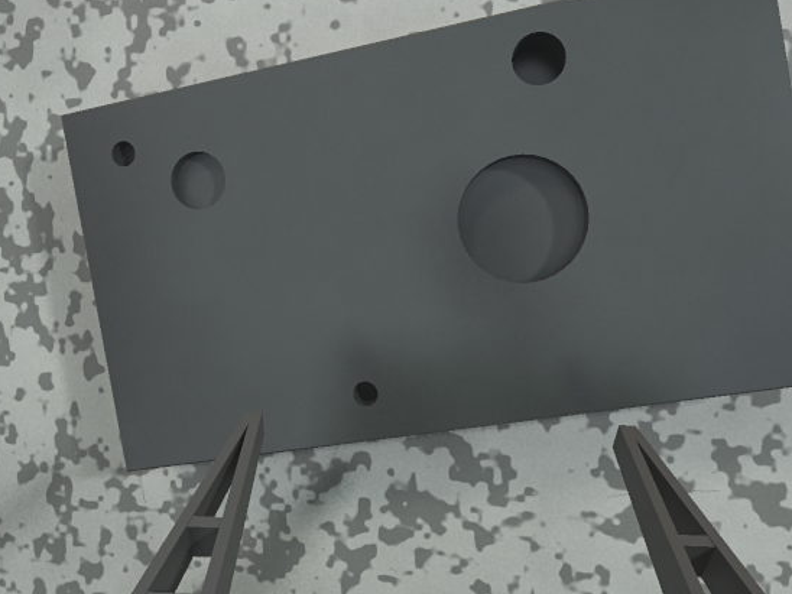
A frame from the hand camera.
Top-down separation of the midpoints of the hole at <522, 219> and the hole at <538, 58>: 3.3 cm
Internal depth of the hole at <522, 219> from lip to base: 0.6 cm
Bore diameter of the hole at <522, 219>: 2.7 cm
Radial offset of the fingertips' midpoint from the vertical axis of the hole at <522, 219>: 3.8 cm
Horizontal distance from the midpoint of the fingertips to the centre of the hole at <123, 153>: 8.9 cm
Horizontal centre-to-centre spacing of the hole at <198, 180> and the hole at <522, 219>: 7.1 cm
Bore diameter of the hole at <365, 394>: 0.5 cm
